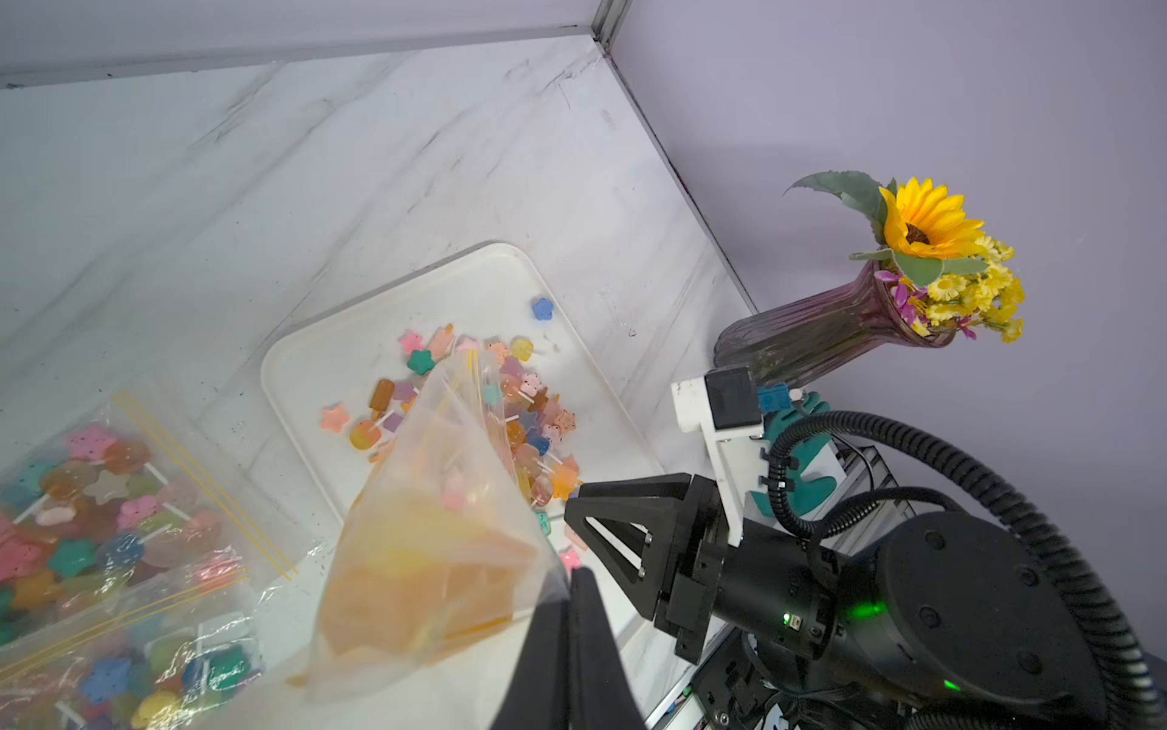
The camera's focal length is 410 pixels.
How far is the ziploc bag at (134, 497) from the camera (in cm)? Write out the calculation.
Actual span ≈ 12.7 cm
Endpoints: (112, 396), (152, 576)
Apparent span = √((152 - 112)² + (576 - 396)²) = 184 px
Depth = focal length · actual span / apparent span = 410 · 12.7 / 184 = 28.3 cm
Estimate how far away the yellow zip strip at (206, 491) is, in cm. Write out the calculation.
Actual span ≈ 17.9 cm
Endpoints: (114, 396), (291, 578)
Apparent span = √((291 - 114)² + (578 - 396)²) = 254 px
Depth = focal length · actual span / apparent span = 410 · 17.9 / 254 = 28.9 cm
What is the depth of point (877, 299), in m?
0.347
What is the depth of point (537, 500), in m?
0.390
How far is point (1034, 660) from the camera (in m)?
0.146
